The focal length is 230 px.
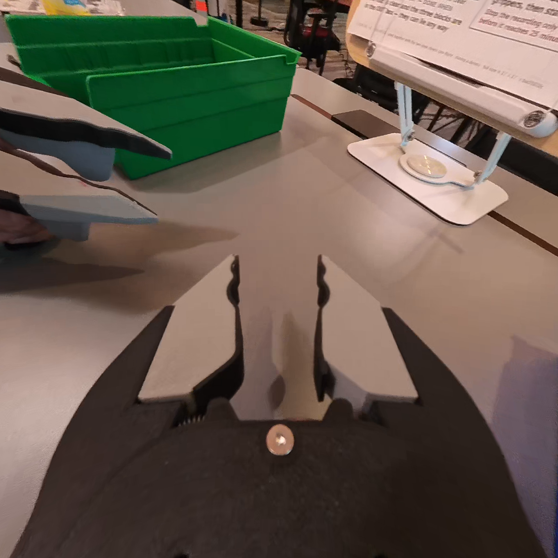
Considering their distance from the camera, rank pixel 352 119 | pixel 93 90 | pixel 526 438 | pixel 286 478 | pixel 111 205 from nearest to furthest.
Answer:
pixel 286 478
pixel 111 205
pixel 526 438
pixel 93 90
pixel 352 119

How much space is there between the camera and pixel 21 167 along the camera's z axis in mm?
127

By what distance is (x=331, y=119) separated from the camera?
0.483 metres

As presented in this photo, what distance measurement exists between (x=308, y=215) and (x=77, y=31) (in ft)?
1.260

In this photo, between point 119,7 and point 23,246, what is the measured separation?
110.0cm

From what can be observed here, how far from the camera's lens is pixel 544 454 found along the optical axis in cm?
16.4

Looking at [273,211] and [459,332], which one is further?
[273,211]

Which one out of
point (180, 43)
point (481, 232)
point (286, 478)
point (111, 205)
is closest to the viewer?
point (286, 478)

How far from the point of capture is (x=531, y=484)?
15.3cm

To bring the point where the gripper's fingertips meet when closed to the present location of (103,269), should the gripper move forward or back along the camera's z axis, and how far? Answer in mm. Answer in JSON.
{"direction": "forward", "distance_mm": 56}

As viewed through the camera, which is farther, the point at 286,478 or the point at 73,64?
the point at 73,64

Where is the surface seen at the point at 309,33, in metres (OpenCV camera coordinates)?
(0.275, -2.246, 2.140)

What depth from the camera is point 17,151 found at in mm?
166

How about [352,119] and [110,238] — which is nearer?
[110,238]

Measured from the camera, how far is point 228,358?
0.072 meters

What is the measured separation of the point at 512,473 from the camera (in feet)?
0.509

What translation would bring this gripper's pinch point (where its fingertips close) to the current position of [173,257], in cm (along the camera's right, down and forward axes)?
(-10.1, -0.6, 7.2)

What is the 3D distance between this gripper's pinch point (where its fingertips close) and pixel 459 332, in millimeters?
188

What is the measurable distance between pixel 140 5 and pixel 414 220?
49.87 inches

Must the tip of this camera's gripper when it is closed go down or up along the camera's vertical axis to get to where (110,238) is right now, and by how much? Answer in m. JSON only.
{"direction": "up", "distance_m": 0.025}

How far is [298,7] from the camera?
207.2cm

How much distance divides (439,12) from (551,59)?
11.6 cm

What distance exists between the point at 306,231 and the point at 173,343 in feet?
0.712

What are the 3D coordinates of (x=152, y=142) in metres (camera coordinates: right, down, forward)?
(-0.094, -0.101, 0.174)

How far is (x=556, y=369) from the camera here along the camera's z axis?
20.4 cm

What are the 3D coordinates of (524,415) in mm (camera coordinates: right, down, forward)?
(186, 104, 178)
